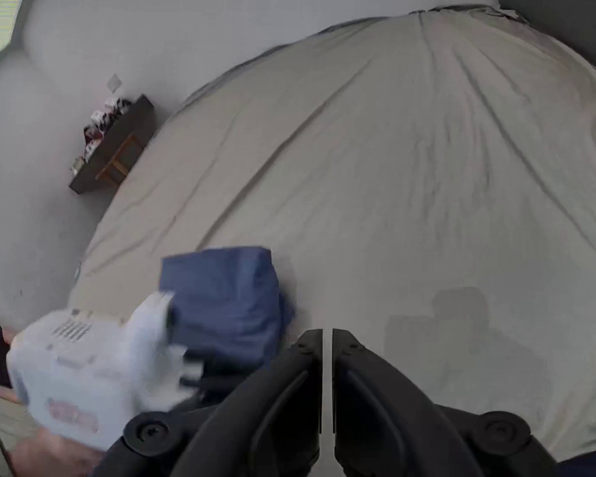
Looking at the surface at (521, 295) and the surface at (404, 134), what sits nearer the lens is the surface at (521, 295).
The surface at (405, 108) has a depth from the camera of 0.38m.
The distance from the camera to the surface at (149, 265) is 0.50m.
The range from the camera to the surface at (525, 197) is 0.21m.
